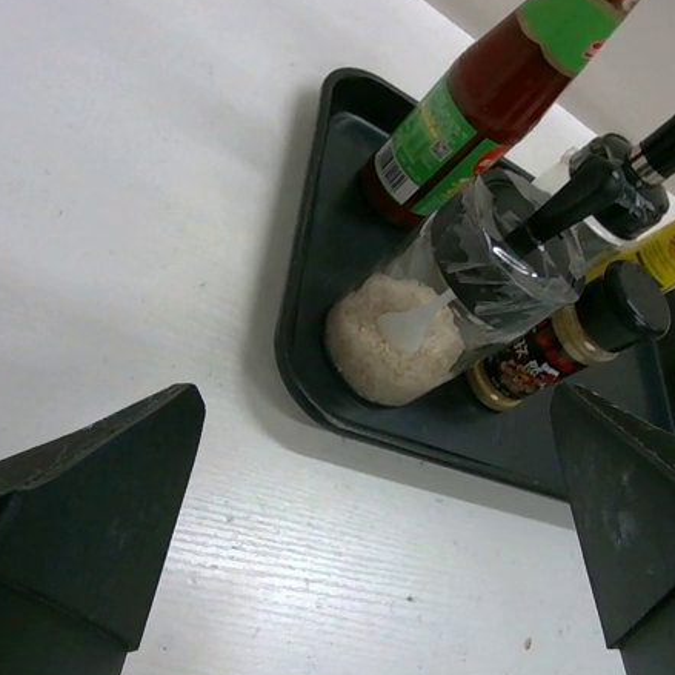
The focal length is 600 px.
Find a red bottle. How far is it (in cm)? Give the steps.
Pixel: (512, 76)
Opposite edges: (481, 37), (552, 102)
Size in pixels = √((552 − 481)² + (102 − 37)²) = 96 px
Physical size ≈ 4.7 cm
Distance from the camera = focal length × physical size / size in pixels = 600 × 4.7 / 96 = 29.4 cm
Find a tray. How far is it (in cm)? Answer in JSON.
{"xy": [655, 383], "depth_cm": 46.5}
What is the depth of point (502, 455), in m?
0.33
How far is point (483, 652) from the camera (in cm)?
26.8
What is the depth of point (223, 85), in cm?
32.8
